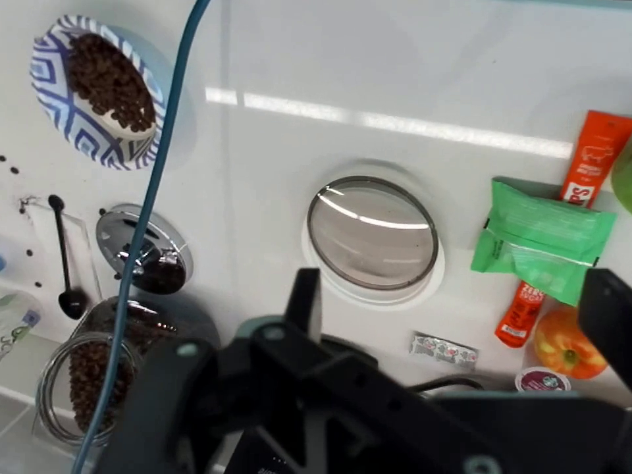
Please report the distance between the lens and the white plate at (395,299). 0.51 meters.
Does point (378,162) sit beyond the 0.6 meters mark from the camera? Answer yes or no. No.
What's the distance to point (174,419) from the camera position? 0.09 meters.
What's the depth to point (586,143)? 0.36 meters.
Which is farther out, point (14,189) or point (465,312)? Point (14,189).
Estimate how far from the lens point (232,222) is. 0.56 meters.
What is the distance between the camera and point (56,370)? 0.59 meters.
